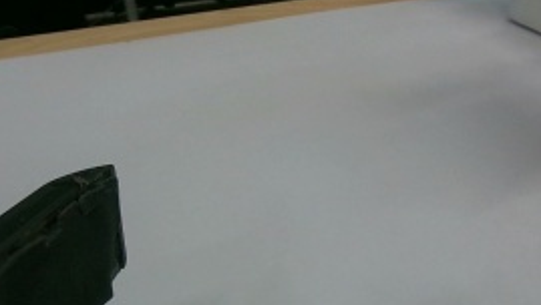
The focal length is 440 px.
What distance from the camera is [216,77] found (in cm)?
33.9

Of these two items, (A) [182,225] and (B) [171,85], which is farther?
(B) [171,85]

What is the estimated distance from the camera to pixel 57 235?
0.227 ft

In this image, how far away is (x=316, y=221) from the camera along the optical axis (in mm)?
219

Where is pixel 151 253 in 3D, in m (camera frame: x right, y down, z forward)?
(-0.054, 0.047, 0.202)

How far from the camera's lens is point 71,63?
0.35 meters

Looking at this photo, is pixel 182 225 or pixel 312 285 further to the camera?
pixel 182 225

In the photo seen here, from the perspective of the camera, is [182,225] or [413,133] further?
[413,133]

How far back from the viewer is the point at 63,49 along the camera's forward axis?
0.42 metres

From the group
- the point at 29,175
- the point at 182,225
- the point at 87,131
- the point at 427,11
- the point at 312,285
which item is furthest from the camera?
the point at 427,11

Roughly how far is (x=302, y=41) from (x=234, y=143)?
6.49 inches

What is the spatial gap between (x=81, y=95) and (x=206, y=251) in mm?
173

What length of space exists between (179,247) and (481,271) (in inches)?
5.55

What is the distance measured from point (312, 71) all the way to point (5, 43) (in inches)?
11.85

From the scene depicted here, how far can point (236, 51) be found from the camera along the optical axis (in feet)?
1.24

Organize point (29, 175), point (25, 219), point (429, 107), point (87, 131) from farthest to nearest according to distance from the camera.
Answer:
1. point (429, 107)
2. point (87, 131)
3. point (29, 175)
4. point (25, 219)

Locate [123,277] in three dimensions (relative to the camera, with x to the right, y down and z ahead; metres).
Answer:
(-0.064, 0.055, 0.191)

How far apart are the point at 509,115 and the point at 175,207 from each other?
240 millimetres

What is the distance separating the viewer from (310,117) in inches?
11.69

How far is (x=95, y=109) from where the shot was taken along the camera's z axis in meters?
0.30

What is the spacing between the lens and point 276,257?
20.0 cm

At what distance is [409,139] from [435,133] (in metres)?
0.02

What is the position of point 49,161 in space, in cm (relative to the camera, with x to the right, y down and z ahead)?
(-12.6, 0.5, 25.5)
